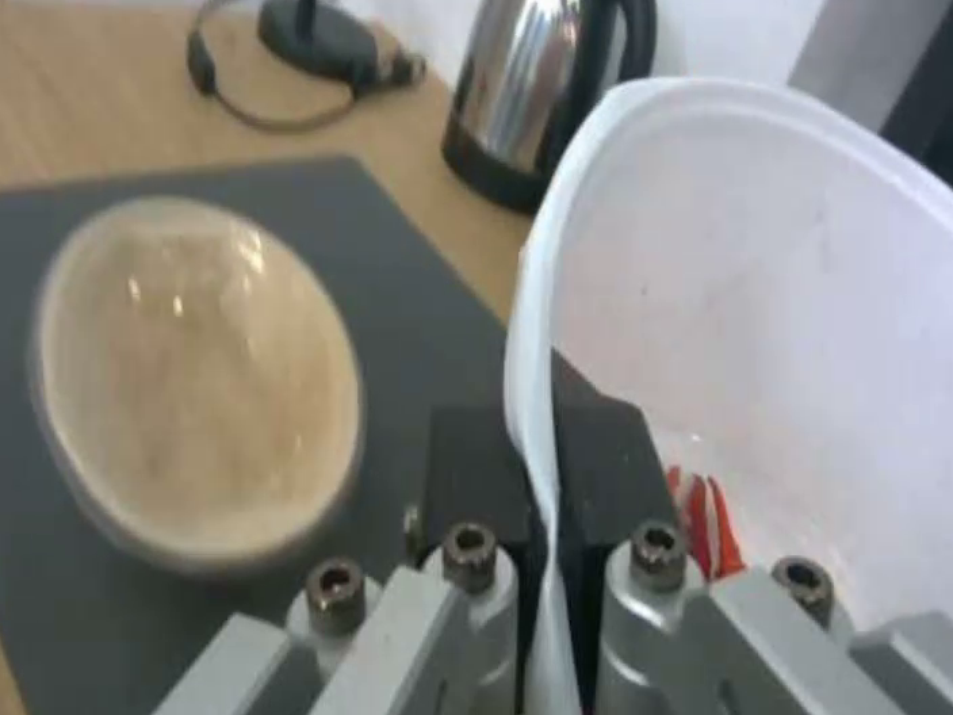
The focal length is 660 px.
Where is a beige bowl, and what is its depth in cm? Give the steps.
Pixel: (196, 387)
Opposite edges: (108, 208), (280, 552)
Apparent size = √((280 − 108)² + (552 − 208)²) = 385 px
Physical size ≈ 19.6 cm
Distance from the camera = focal length × physical size / apparent size = 660 × 19.6 / 385 = 33.6 cm
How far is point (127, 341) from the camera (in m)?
0.348
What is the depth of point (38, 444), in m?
0.339
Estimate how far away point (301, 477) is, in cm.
33.2
